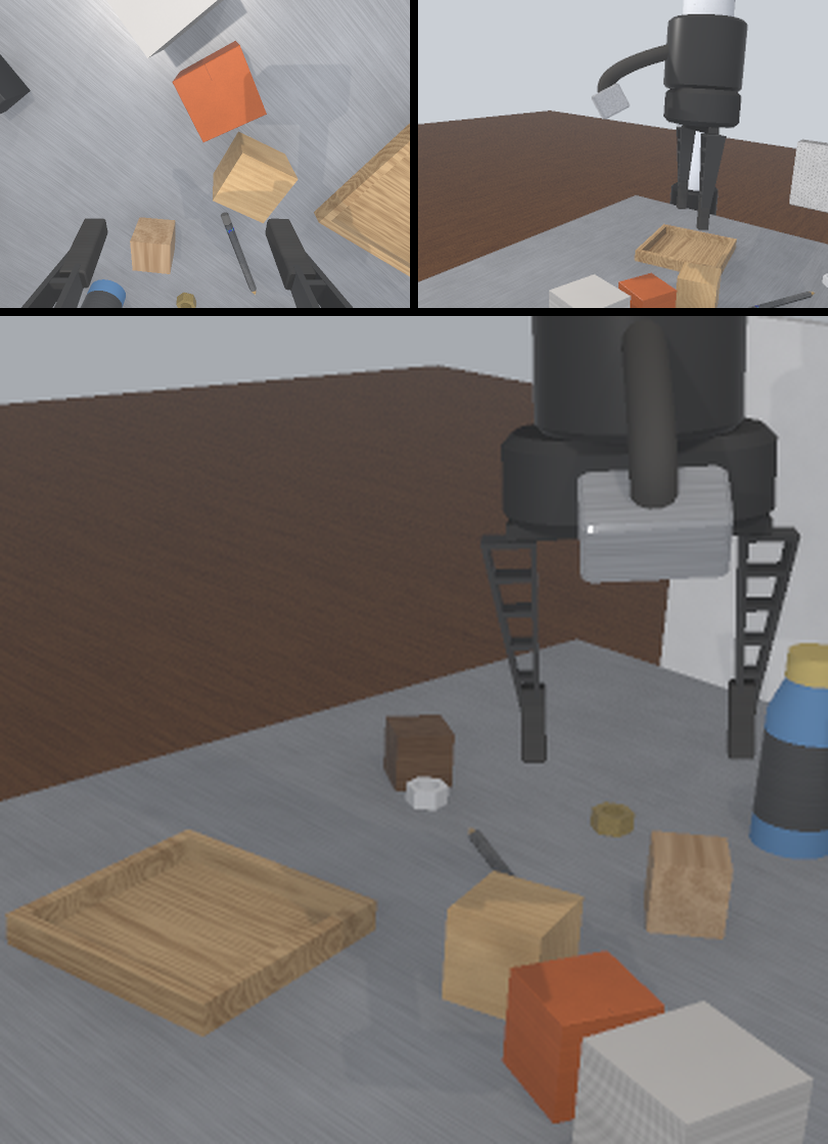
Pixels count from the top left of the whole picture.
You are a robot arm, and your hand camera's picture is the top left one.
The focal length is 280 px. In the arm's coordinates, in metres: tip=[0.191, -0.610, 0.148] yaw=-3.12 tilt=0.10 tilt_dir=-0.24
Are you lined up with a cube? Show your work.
Cube: pixel (219, 92)
Spot straight below the gripper: (200, 131)
Error right in the picture ≈ 0.012 m
Error up in the picture ≈ 0.038 m
Picture right, in the arm's axes = (cos(yaw), sin(yaw)) = (cos(-3.12), sin(-3.12)) = (-1.000, -0.022)
Picture up, in the arm's axes = (-sin(yaw), cos(yaw)) = (0.022, -1.000)
Move = error right · picture right + error up · picture up = 0.012 · (-1.000, -0.022) + 0.038 · (0.022, -1.000) = (-0.011, -0.038) m
Goal = tip + move = (0.191, -0.610) + (-0.011, -0.038) = (0.180, -0.648) m
Distance to move = √((-0.011)² + (-0.038)²) = 0.040 m
Lined up (within 0.02 m)? 0.040 ≥ 0.02, so no
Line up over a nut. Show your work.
Nut: pixel (186, 306)
Spot straight below the gripper: (200, 131)
Error right in the picture ≈ -0.010 m
Error up in the picture ≈ -0.201 m
Picture right, in the arm's axes = (cos(yaw), sin(yaw)) = (cos(-3.12), sin(-3.12)) = (-1.000, -0.022)
Picture up, in the arm's axes = (-sin(yaw), cos(yaw)) = (0.022, -1.000)
Move = error right · picture right + error up · picture up = -0.010 · (-1.000, -0.022) + (-0.201) · (0.022, -1.000) = (0.006, 0.201) m
Goal = tip + move = (0.191, -0.610) + (0.006, 0.201) = (0.197, -0.409) m
Distance to move = √(0.006² + 0.201²) = 0.201 m
Lined up before the move (within 0.02 m)? 0.201 ≥ 0.02, so no
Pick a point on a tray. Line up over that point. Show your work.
Tray: pixel (394, 200)
Spot straight below the gripper: (200, 131)
Error right in the picture ≈ 0.156 m
Error up in the picture ≈ -0.051 m
Picture right, in the arm's axes = (cos(yaw), sin(yaw)) = (cos(-3.12), sin(-3.12)) = (-1.000, -0.022)
Picture up, in the arm's axes = (-sin(yaw), cos(yaw)) = (0.022, -1.000)
Move = error right · picture right + error up · picture up = 0.156 · (-1.000, -0.022) + (-0.051) · (0.022, -1.000) = (-0.157, 0.048) m
Goal = tip + move = (0.191, -0.610) + (-0.157, 0.048) = (0.034, -0.562) m
Distance to move = √((-0.157)² + 0.048²) = 0.164 m
Lined up before the move (within 0.02 m)? 0.164 ≥ 0.02, so no
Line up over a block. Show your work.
Block: pixel (252, 178)
Spot straight below the gripper: (200, 131)
Error right in the picture ≈ 0.037 m
Error up in the picture ≈ -0.017 m
Picture right, in the arm's axes = (cos(yaw), sin(yaw)) = (cos(-3.12), sin(-3.12)) = (-1.000, -0.022)
Picture up, in the arm's axes = (-sin(yaw), cos(yaw)) = (0.022, -1.000)
Move = error right · picture right + error up · picture up = 0.037 · (-1.000, -0.022) + (-0.017) · (0.022, -1.000) = (-0.037, 0.016) m
Goal = tip + move = (0.191, -0.610) + (-0.037, 0.016) = (0.154, -0.594) m
Distance to move = √((-0.037)² + 0.016²) = 0.040 m
Lined up before the move (within 0.02 m)? 0.040 ≥ 0.02, so no
